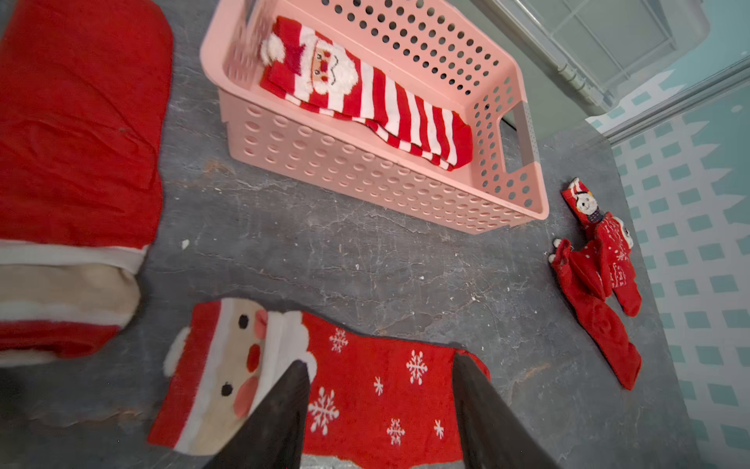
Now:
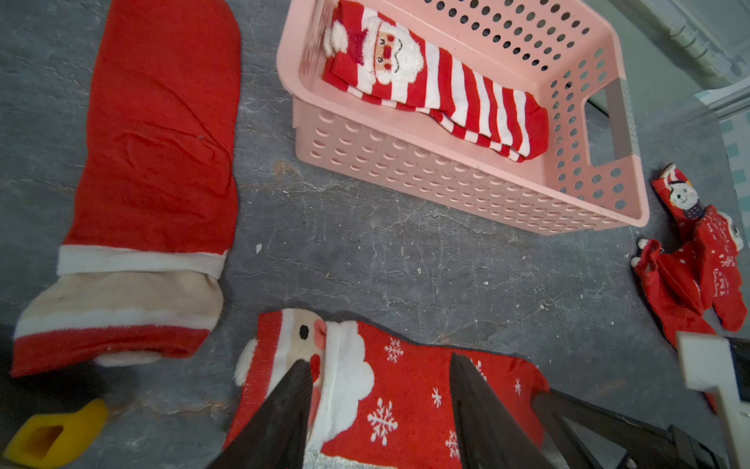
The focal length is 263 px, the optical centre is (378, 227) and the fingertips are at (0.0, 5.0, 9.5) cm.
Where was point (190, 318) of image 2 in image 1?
[96, 313]
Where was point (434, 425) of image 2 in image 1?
[376, 413]
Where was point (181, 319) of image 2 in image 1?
[84, 314]
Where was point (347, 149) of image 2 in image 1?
[280, 146]
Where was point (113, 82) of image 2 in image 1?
[18, 69]
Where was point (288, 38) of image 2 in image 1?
[213, 35]
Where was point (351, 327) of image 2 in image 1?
[295, 317]
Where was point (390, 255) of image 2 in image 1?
[327, 252]
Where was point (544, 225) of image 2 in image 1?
[470, 224]
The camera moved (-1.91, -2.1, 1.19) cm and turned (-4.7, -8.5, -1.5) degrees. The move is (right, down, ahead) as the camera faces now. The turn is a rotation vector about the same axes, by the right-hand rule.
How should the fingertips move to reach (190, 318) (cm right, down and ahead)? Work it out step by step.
In image 1: (96, 313)
Lens distortion: small
Without the rotation = (96, 313) rotated by (4.7, 8.5, 1.5) degrees = (172, 275)
Shift in y = 275 - 318 = -43 px
Pixels from centre = 275 - 227 = 48 px
Depth = (focal length * move down - pixels from centre * move ahead) / shift = (263 * (-2.1) - 48 * 1.19) / (-43) = (-552.3 - 57.12) / (-43) = -609.42 / (-43) = 14.2 cm
Right of the camera: about -10.2 cm
Down from the camera: about 4.6 cm
From the fingertips = (right, down, depth) - fingertips = (-10.2, 4.6, 14.2) - (0.0, 5.0, 9.5) = (-10.2, -0.4, 4.7) cm
Between the fingers? no
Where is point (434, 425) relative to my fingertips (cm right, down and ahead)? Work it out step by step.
In image 1: (376, 413)
Lens distortion: small
Without the rotation = (376, 413) rotated by (4.7, 8.5, 1.5) degrees = (410, 384)
Shift in y = 384 - 425 = -41 px
Pixels from centre = 384 - 227 = 157 px
Depth = (focal length * move down - pixels from centre * move ahead) / shift = (263 * (-2.1) - 157 * 1.19) / (-41) = (-552.3 - 186.83) / (-41) = -739.13 / (-41) = 18.0 cm
Right of the camera: about 3.8 cm
Down from the camera: about 12.7 cm
From the fingertips = (right, down, depth) - fingertips = (3.8, 12.7, 18.0) - (0.0, 5.0, 9.5) = (3.8, 7.7, 8.5) cm
Between the fingers? no
